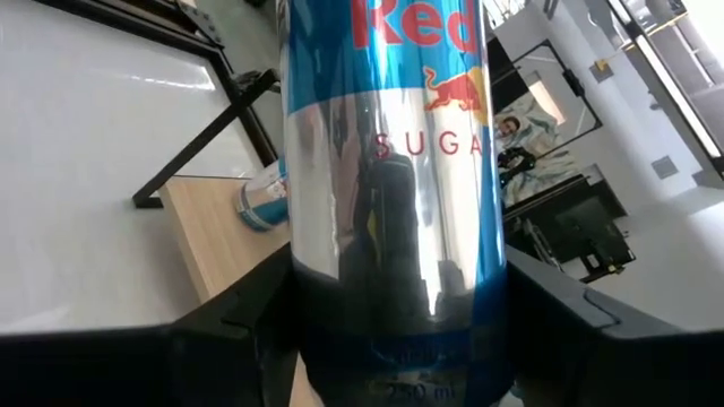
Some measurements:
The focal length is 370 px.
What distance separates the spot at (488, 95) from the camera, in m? Seen from the camera, the spot at (488, 95) lies at a depth of 0.084 meters.
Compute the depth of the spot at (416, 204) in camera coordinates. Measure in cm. Relative to the camera, the spot at (416, 204) sits at a depth of 7.4 centimeters.
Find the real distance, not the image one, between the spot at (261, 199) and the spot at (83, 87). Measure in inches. The distance from the spot at (261, 199) to the spot at (83, 87) is 7.8 inches.
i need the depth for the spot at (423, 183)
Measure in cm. Looking through the camera, the spot at (423, 183) is about 7.4 centimeters away.
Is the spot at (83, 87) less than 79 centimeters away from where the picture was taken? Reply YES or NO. YES
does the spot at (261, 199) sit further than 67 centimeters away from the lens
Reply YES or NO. NO
